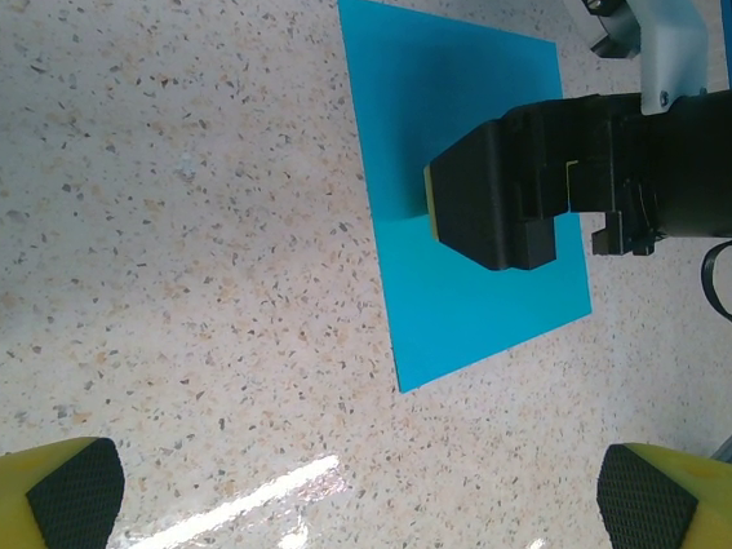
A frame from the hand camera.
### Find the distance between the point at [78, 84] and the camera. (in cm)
16.2 cm.

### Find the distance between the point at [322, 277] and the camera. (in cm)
21.7 cm.

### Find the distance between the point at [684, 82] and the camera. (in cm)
20.4 cm.

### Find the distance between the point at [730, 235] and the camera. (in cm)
19.2 cm.

